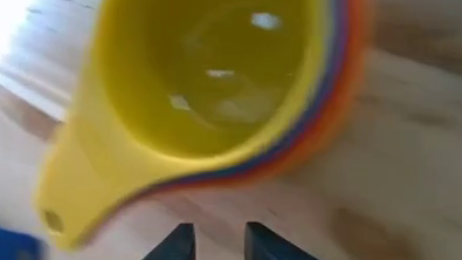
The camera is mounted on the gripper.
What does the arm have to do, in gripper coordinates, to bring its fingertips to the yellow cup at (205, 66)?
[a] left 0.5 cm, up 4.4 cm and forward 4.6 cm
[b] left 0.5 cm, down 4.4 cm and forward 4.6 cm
a

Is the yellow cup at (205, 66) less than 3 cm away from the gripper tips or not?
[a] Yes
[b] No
b

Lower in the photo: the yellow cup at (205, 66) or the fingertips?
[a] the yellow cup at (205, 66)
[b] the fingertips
b

